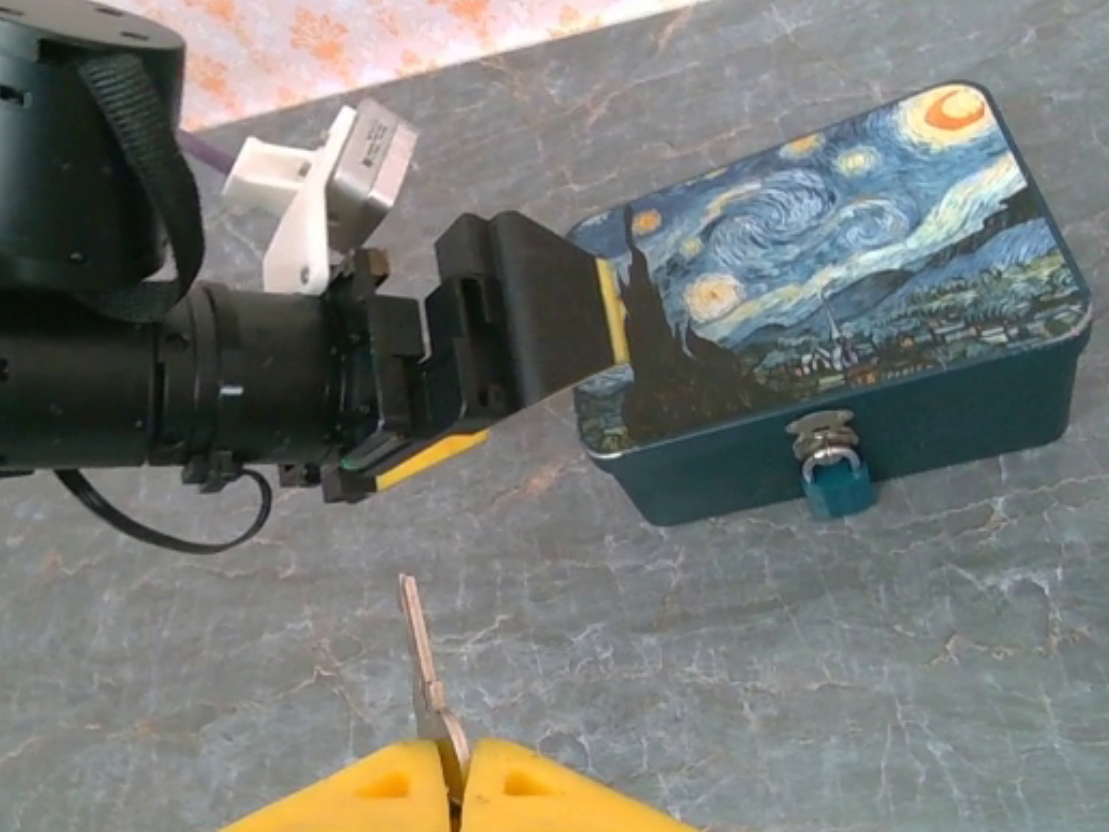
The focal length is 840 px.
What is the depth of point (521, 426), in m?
0.446
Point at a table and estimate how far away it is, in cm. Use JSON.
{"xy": [970, 669], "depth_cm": 29.7}
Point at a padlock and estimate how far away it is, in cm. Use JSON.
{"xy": [828, 476], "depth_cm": 32.4}
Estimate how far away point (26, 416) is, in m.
0.222
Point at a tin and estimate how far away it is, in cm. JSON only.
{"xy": [839, 282], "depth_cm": 30.8}
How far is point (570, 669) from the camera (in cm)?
37.0
